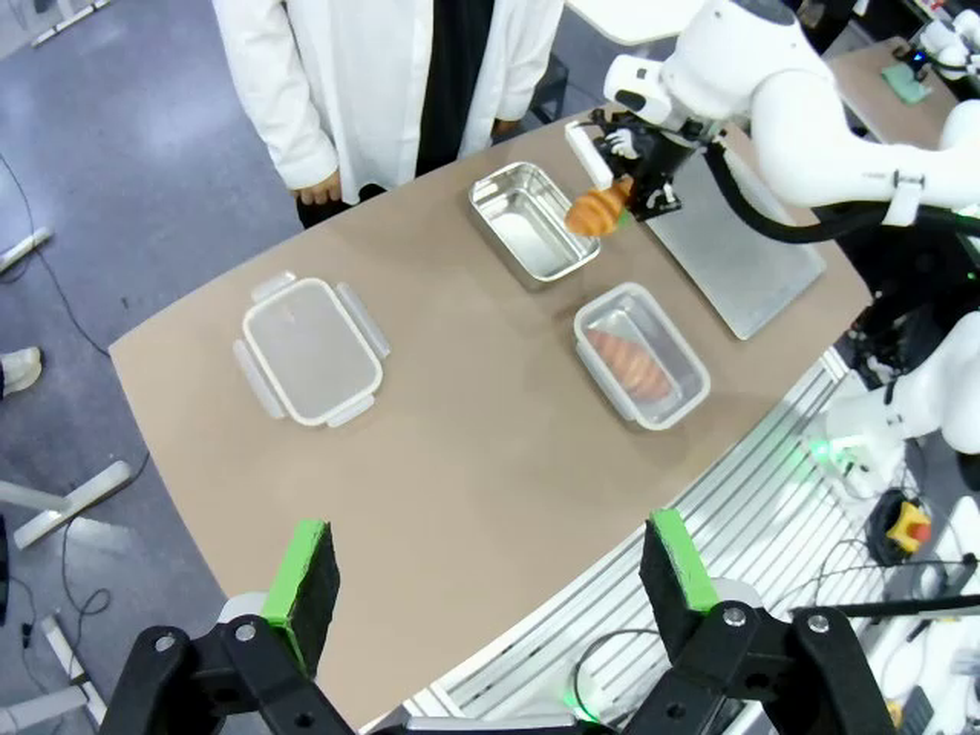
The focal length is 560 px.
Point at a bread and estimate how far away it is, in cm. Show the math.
Pixel: (599, 207)
Opposite edges: (594, 189), (611, 232)
Apparent span = sqrt((611 - 594)**2 + (232 - 189)**2) = 46 px
Real span ~ 5.7 cm
Depth = focal length * real span / apparent span = 560 * 5.7 / 46 = 69.4 cm
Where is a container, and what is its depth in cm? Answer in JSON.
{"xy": [535, 225], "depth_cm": 81.5}
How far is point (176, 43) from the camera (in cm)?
186.7
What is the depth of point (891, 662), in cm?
76.3
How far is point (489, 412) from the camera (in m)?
0.71
